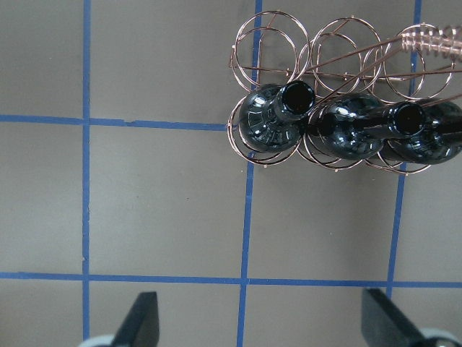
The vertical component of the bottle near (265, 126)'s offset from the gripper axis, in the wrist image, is 8.8 cm up.
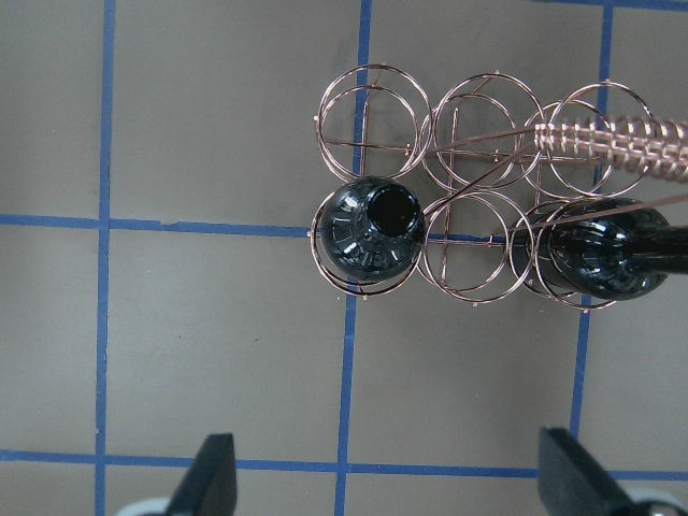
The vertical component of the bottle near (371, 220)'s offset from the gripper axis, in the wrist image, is 6.9 cm up.
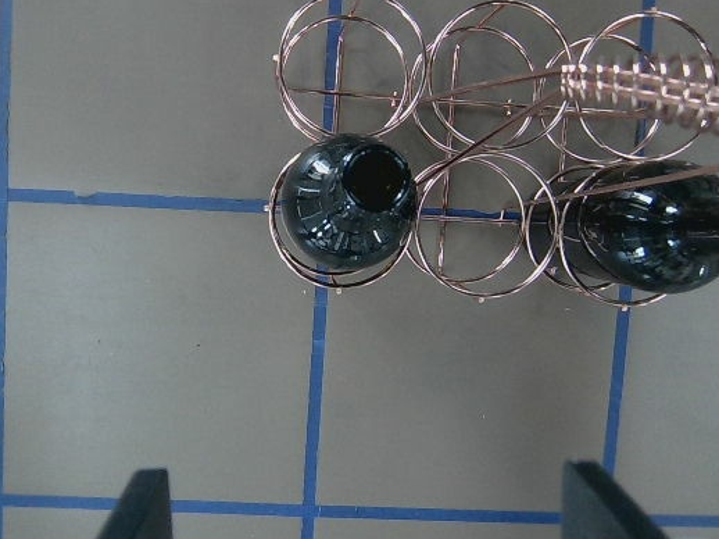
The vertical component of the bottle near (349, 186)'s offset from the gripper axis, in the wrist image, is 7.2 cm up.
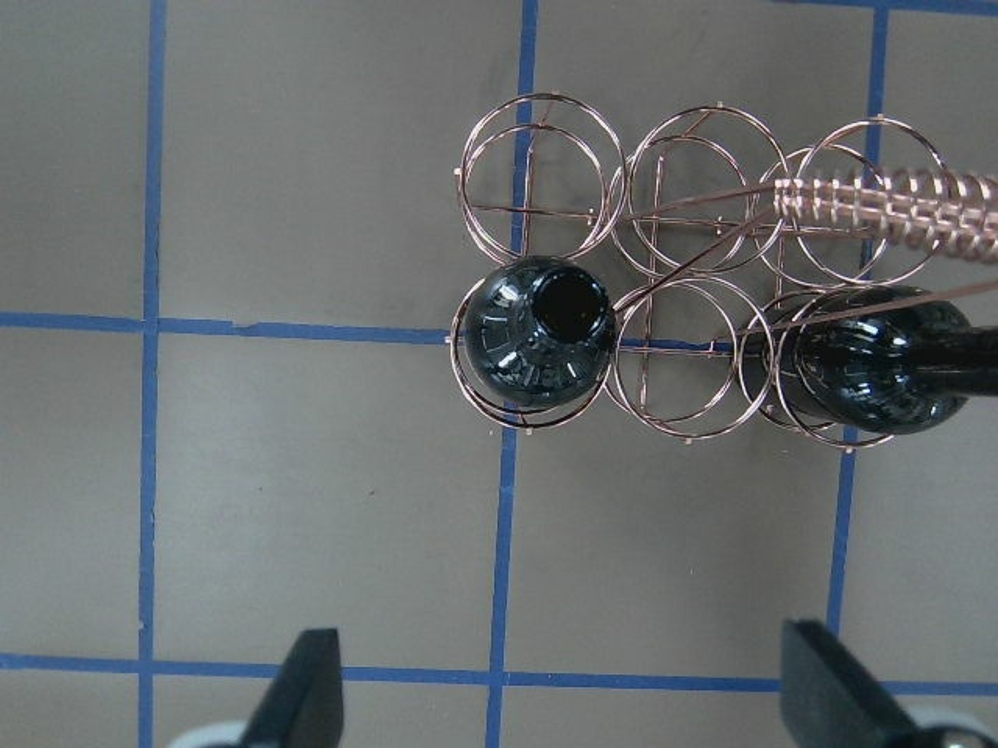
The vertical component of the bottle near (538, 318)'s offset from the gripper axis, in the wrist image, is 7.0 cm up.
